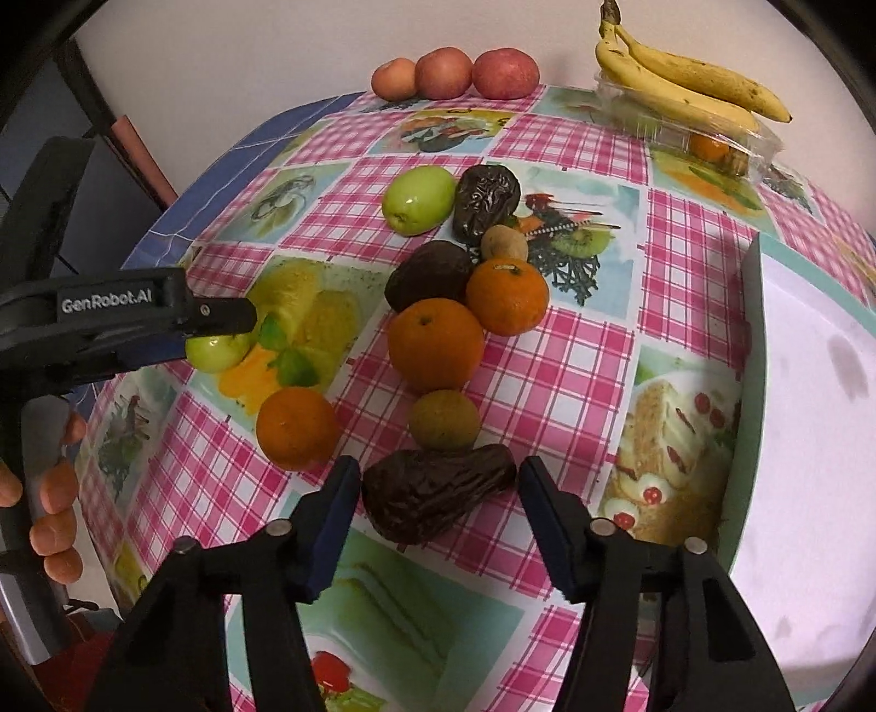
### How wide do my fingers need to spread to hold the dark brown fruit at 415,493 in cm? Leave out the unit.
2.6

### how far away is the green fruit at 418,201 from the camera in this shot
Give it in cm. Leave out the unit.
16.6

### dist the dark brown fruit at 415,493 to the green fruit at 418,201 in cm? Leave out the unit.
14.8

